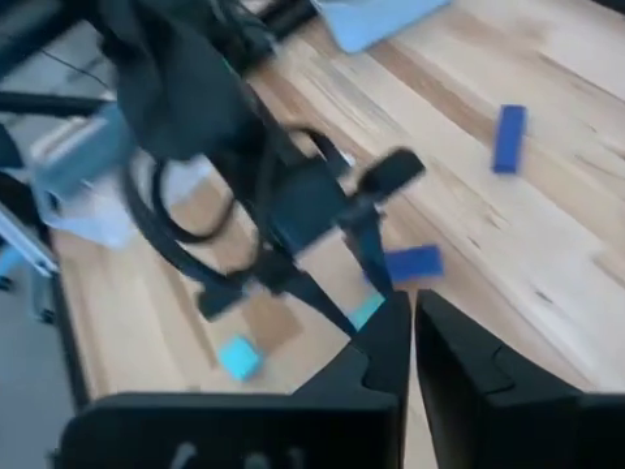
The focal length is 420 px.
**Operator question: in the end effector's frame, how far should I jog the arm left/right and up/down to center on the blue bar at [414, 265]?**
29 millimetres to the right, 108 millimetres down

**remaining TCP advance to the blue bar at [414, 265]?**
about 267 millimetres

